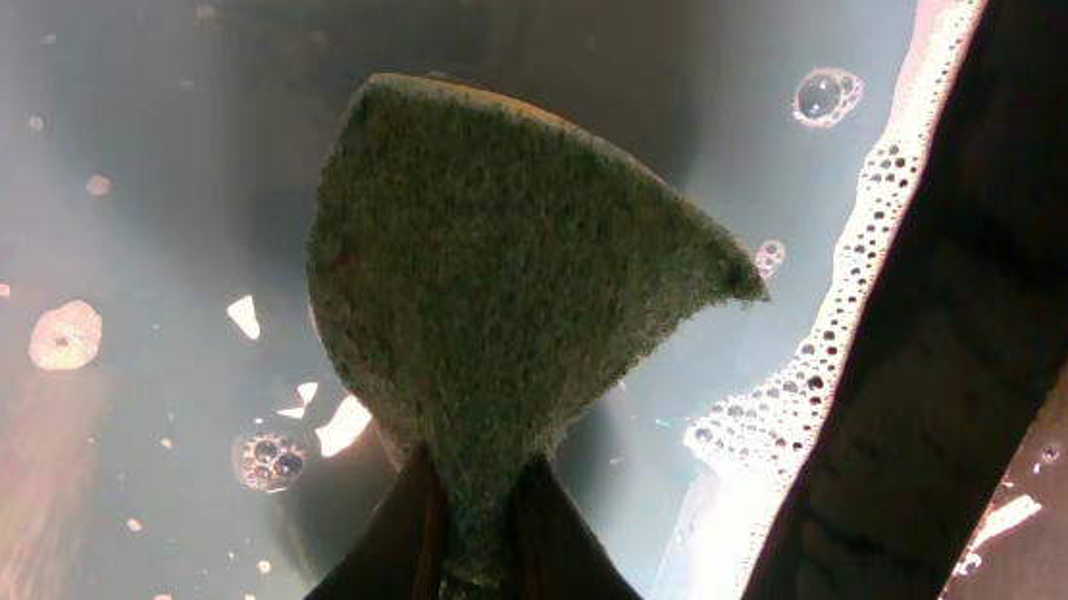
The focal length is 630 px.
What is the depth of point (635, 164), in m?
0.085
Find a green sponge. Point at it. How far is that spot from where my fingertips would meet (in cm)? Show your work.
Where the fingertips would meet: at (469, 476), depth: about 9.5 cm
Green sponge: at (516, 260), depth: about 8.2 cm
Ahead = object depth - fingertip depth = 8.2 - 9.5 = -1.3 cm
Right of the fingertips: about 0.6 cm
Down from the fingertips: about -3.3 cm
Total distance = sqrt(ahead^2 + right^2 + down^2) = sqrt((-1.3)^2 + 0.6^2 + (-3.3)^2) = 3.6 cm
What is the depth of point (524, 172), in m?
0.082
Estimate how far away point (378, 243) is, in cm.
8.5
